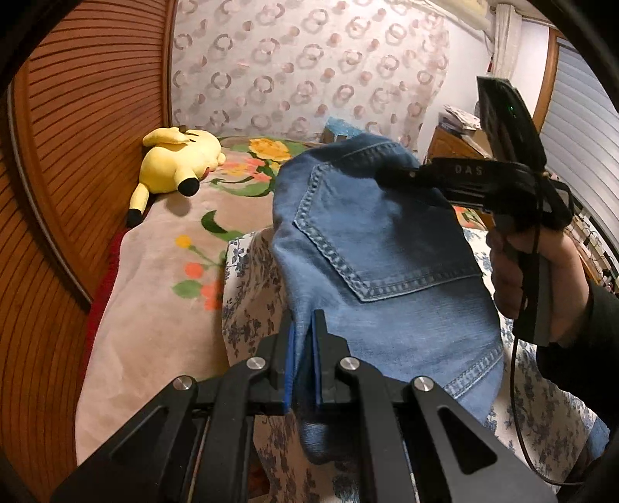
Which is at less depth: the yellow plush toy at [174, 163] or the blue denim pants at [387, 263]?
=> The blue denim pants
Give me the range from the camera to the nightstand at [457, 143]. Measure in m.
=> 1.527 meters
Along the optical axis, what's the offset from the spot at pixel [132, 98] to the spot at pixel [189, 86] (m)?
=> 0.826 meters
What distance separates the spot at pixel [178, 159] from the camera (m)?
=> 0.571 meters
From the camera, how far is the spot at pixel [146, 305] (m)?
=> 0.403 meters
